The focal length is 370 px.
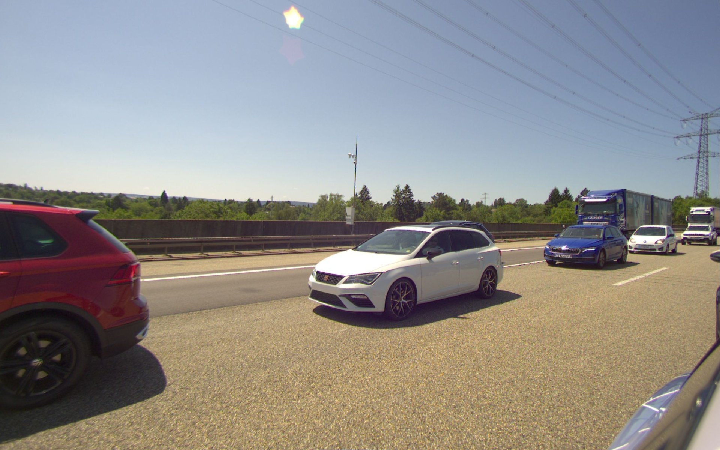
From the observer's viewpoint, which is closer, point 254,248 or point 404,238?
point 404,238

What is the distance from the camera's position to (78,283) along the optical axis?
3.13 meters

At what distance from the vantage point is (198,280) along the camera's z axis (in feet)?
29.9

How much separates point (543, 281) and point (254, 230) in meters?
12.4

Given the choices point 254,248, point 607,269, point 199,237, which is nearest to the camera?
point 607,269

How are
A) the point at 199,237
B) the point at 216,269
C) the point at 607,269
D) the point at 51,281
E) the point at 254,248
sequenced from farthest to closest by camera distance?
the point at 254,248
the point at 199,237
the point at 607,269
the point at 216,269
the point at 51,281

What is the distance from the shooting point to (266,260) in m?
13.7

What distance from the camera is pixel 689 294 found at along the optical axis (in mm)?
7803

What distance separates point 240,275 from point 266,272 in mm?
773

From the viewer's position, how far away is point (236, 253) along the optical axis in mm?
15337

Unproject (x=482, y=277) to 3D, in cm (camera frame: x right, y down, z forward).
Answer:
(247, 106, 722)

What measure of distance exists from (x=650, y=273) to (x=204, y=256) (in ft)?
48.6

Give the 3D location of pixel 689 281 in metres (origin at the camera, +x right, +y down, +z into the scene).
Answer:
(8.69, 1.52, 9.69)

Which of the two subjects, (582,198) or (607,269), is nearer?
(607,269)

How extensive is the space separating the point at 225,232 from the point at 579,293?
13.6 meters

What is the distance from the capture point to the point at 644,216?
96.0ft

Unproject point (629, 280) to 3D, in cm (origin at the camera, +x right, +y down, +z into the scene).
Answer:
(715, 150, 970)

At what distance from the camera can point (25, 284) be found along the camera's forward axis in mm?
2900

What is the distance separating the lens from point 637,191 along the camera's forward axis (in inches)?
1098

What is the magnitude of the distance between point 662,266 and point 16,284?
1685 cm

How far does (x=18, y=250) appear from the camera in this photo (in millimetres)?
2949

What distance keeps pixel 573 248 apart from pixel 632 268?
192cm
